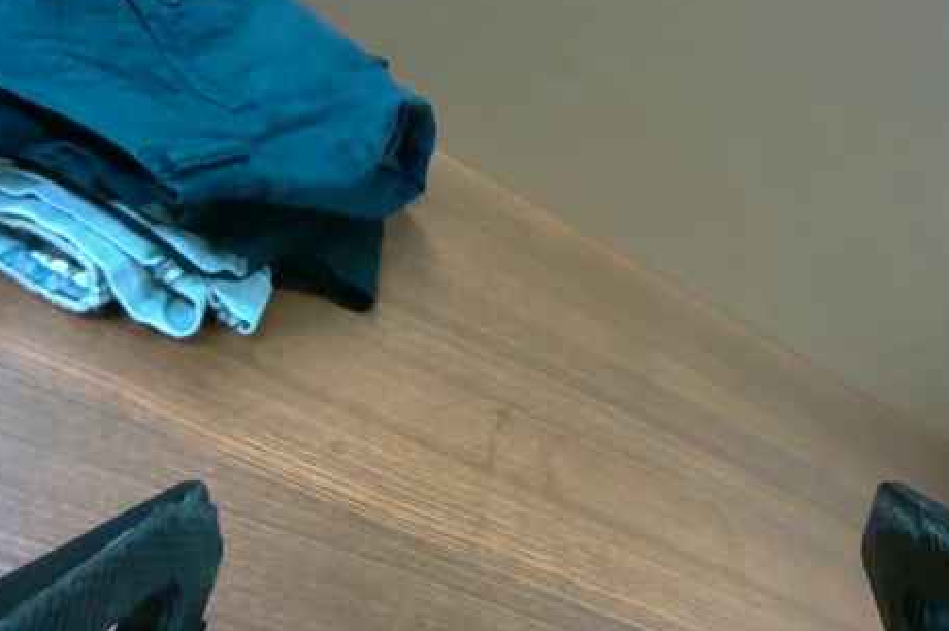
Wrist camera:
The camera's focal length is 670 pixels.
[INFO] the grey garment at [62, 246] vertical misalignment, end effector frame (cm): down: 3.1
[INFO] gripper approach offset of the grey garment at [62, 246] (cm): 17.0
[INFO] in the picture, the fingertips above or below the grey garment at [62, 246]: below
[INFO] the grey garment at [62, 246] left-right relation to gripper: left
